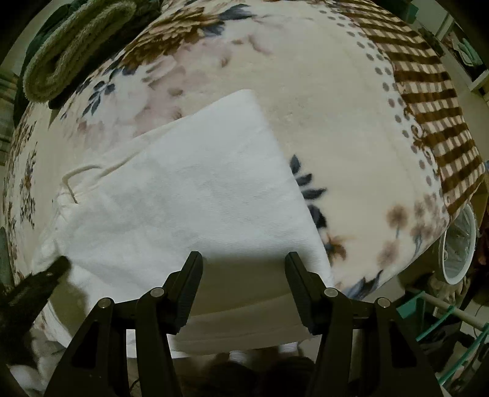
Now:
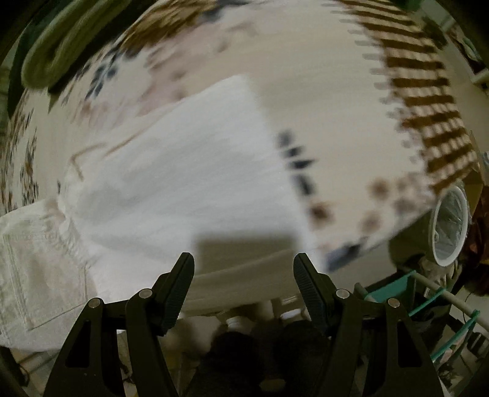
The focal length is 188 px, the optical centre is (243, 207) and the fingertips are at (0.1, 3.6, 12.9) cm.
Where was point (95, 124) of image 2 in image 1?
[90, 144]
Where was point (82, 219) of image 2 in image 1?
[68, 243]
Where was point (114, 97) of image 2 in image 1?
[111, 116]
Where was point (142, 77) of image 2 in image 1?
[140, 94]
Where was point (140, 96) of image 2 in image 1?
[136, 114]
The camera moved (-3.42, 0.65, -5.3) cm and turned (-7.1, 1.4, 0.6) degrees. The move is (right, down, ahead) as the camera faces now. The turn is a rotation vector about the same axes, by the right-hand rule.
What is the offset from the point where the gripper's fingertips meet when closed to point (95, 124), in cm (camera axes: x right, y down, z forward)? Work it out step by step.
Match in image 1: (90, 144)
Lens distortion: too large to triangulate
Depth by eye ≈ 17.8 cm
Right of the camera ≈ -20.3 cm
Down from the camera ≈ -11.4 cm
Offset = (right, down, depth) - fingertips = (-20.3, -11.4, 17.8) - (0.1, 3.6, 12.9) = (-20.4, -15.0, 4.9) cm
Between the fingers? no
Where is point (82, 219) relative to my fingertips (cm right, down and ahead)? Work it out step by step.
Match in image 1: (68, 243)
Lens distortion: too large to triangulate
Depth by eye ≈ 18.5 cm
Right of the camera ≈ -22.0 cm
Down from the camera ≈ 1.6 cm
Offset = (right, down, depth) - fingertips = (-22.0, 1.6, 18.5) - (0.1, 3.6, 12.9) = (-22.1, -2.0, 5.6) cm
Between the fingers? no
